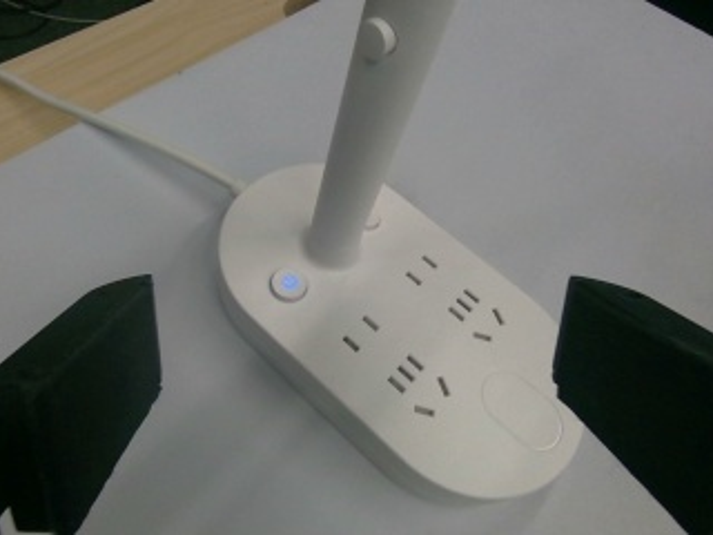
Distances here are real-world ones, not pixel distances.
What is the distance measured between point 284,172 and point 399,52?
120 mm

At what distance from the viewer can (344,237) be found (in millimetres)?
196

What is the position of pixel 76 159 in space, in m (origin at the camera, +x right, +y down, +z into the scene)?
(-0.151, -0.058, 0.248)

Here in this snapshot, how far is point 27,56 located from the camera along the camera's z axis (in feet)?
0.983

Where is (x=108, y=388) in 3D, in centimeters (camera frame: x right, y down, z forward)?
(-4.0, 1.9, 7.4)

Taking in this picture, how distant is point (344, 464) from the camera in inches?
8.01

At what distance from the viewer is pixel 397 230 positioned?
0.233 m

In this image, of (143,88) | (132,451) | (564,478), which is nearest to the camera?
(132,451)

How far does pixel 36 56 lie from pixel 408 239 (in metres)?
0.278

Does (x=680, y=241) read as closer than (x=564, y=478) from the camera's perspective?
No

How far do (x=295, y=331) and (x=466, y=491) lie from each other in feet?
0.288

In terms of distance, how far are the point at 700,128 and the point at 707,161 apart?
0.110 ft

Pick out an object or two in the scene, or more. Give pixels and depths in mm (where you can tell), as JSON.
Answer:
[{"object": "white cable", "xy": [85, 119]}, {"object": "post", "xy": [364, 143], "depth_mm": 152}, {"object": "small round button", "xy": [288, 286], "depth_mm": 204}]

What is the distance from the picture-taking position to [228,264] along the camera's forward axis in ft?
0.675

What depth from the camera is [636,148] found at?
347mm

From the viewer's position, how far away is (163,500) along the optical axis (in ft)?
0.596

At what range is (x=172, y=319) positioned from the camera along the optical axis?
0.217m

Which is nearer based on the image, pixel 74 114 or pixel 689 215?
pixel 74 114
